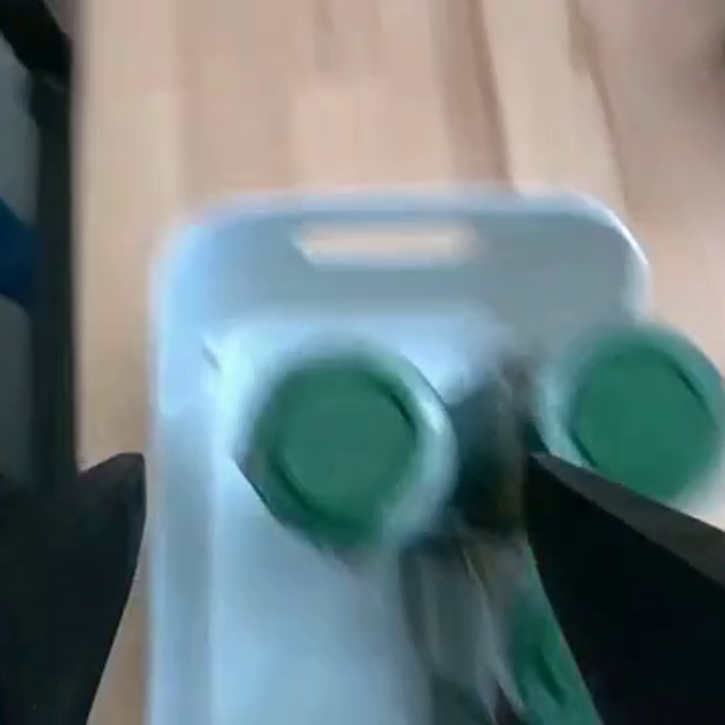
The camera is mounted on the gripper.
How wide is the green-lidded jar at (347, 452), for grasping purposes? Answer: About 4.5 cm.
Which is nearer to us in this shot, the white tray at (280, 651) or the green-lidded jar at (347, 452)? Answer: The green-lidded jar.
Next, the distance between the green-lidded jar at (347, 452) and the white tray at (280, 651). Answer: About 13.1 cm.
